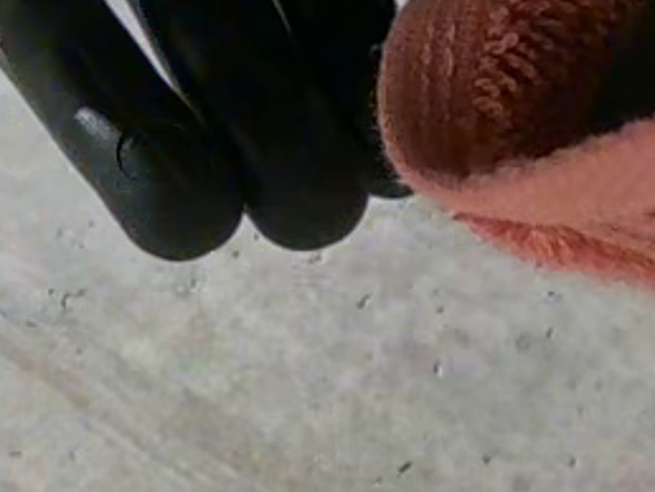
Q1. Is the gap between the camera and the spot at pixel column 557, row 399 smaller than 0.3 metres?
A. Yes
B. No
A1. B

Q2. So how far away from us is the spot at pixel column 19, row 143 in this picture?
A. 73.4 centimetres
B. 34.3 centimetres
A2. A

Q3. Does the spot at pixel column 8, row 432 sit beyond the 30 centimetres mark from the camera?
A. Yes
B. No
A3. A

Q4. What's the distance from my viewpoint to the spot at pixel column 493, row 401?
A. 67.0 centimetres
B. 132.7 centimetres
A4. A

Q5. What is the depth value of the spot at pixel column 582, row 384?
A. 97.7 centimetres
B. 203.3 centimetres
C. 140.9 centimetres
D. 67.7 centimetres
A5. D

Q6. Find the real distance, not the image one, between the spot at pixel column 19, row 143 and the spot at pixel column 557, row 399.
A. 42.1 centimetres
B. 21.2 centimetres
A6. A

